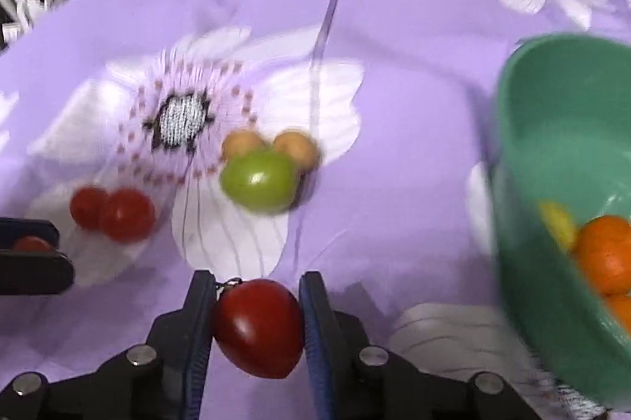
Determine the physical width of the green fruit.
A: 1.5 cm B: 4.1 cm C: 0.9 cm D: 2.5 cm
Answer:
B
